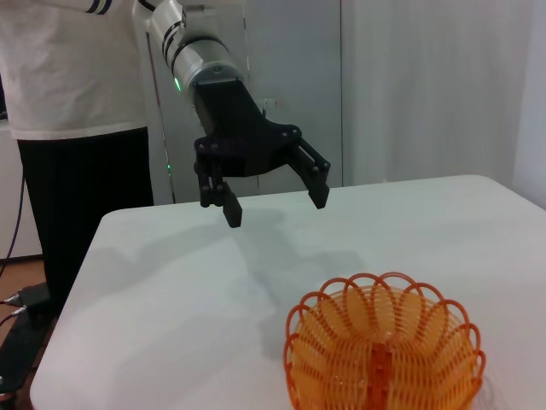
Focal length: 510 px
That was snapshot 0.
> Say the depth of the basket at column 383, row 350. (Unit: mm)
~430 mm.
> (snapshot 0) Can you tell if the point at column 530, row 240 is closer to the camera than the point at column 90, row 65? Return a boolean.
True
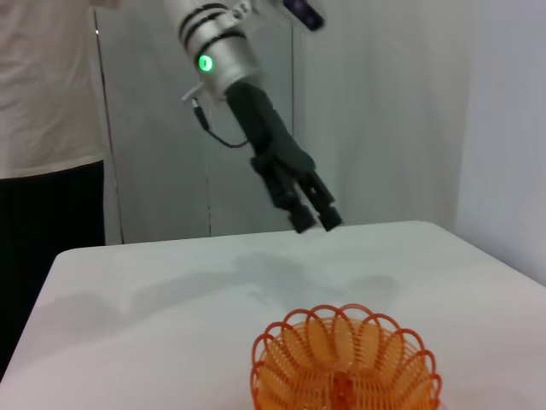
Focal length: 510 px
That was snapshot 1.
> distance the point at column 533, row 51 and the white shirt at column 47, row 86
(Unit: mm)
~819 mm.
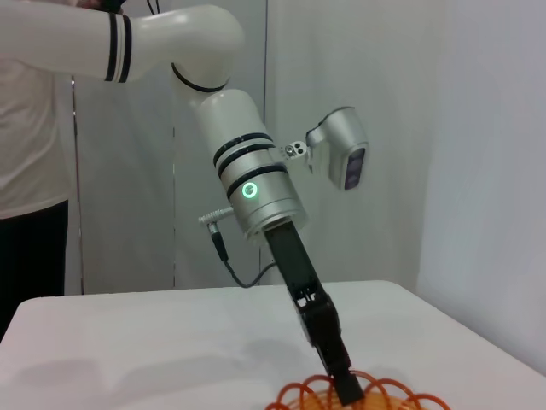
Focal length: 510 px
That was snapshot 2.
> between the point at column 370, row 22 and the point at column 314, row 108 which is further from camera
The point at column 314, row 108.
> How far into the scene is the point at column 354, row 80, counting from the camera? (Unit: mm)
~1351 mm.
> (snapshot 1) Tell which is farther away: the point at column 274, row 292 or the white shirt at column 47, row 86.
The white shirt at column 47, row 86.
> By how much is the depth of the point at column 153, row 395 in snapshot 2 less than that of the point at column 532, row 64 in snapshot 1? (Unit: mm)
182 mm.
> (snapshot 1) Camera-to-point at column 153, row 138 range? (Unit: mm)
~1949 mm.
